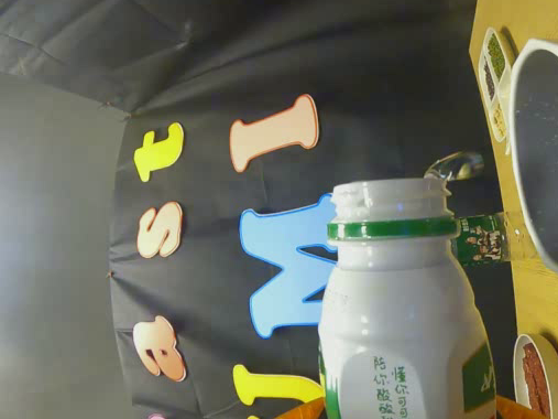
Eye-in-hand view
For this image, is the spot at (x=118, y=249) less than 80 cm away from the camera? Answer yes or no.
no

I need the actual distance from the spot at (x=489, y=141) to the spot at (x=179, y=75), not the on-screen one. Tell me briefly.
That's roughly 92.8 cm.

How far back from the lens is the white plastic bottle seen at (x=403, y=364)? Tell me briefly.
Estimated at 7.9 cm.

